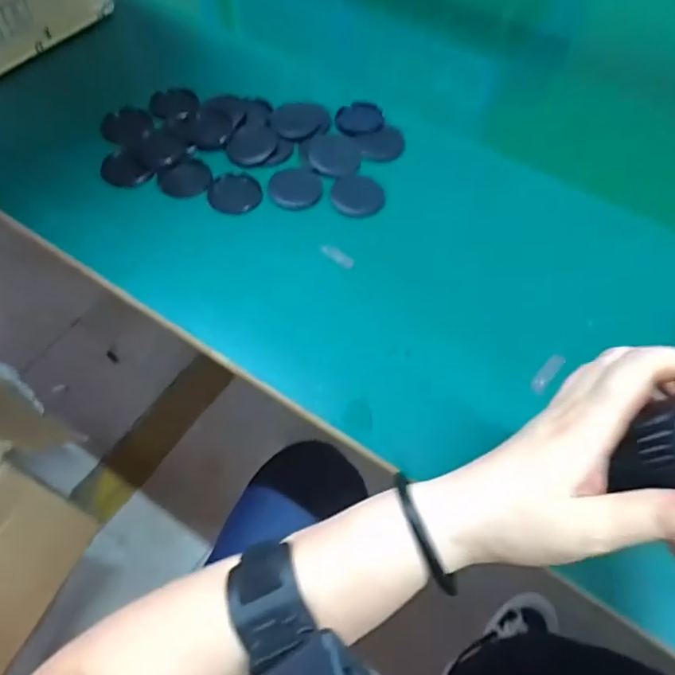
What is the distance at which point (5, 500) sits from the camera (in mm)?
723

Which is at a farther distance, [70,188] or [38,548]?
[38,548]

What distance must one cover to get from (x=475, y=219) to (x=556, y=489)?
0.329 m

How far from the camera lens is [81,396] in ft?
3.992

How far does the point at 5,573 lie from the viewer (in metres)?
0.728

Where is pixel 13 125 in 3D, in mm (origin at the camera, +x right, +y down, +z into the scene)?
(-334, -219, 551)

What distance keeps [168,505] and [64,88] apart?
76.6 centimetres

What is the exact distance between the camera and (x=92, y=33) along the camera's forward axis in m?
0.637

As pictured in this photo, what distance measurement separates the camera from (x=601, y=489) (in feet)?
0.774

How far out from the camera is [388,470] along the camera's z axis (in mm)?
384

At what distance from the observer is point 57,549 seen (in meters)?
0.784

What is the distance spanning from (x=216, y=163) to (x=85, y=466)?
0.823 metres

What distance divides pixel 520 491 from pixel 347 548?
0.281 ft

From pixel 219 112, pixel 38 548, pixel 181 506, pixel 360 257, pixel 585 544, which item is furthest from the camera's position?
pixel 181 506

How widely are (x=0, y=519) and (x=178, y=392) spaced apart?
49.1 centimetres

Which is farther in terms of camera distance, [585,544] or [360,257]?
[360,257]

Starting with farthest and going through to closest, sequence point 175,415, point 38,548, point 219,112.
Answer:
point 175,415 > point 38,548 > point 219,112

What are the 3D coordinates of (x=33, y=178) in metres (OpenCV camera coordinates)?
(-0.289, -0.151, 0.508)

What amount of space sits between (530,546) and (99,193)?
469 mm

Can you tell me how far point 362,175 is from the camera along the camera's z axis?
1.732 feet

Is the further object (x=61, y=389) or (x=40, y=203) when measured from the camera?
(x=61, y=389)

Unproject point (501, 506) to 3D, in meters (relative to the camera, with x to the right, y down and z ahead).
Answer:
(0.074, 0.076, 0.240)

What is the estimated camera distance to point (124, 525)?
1.048 metres
